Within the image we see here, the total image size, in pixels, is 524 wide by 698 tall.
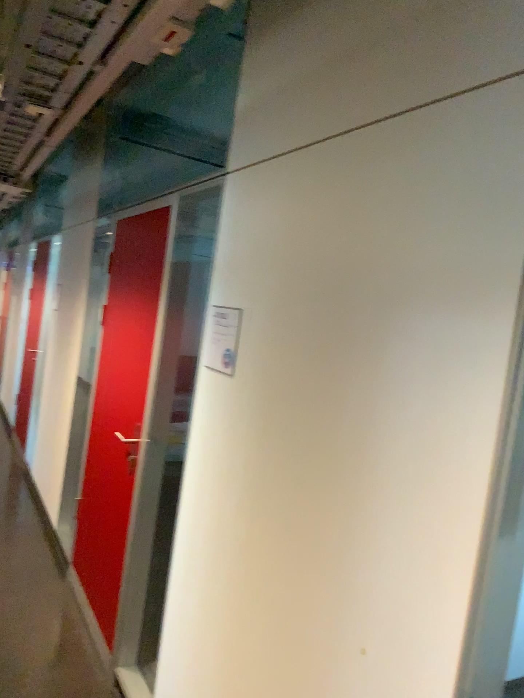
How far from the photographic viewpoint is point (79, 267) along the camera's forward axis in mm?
4070

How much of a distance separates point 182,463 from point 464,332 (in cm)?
126

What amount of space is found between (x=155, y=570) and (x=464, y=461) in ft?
5.85

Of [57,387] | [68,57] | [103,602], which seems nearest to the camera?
[68,57]

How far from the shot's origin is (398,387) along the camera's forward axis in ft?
3.77

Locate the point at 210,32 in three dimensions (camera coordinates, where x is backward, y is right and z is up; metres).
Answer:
(-3.50, -0.31, 1.86)

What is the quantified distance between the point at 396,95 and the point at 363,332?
501 mm

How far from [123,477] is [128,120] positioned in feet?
8.08

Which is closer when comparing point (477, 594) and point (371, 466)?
point (477, 594)

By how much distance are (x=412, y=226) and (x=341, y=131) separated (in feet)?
1.23

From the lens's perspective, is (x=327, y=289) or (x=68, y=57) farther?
(x=68, y=57)

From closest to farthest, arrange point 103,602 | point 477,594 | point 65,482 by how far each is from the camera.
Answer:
point 477,594, point 103,602, point 65,482

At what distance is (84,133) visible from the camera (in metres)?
3.92

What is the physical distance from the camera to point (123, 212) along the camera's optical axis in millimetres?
2951

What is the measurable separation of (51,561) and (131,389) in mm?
1615

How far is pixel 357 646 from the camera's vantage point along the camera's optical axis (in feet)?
3.80

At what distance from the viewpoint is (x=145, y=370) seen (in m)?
2.47

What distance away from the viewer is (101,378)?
3.07 m

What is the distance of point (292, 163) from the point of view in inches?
61.7

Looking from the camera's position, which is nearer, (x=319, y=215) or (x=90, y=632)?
(x=319, y=215)

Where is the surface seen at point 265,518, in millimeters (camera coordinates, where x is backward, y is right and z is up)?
(-1504, 10, -458)

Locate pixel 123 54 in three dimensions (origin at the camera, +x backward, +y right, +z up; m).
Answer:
(-1.51, -0.36, 0.74)

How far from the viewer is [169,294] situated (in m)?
2.46
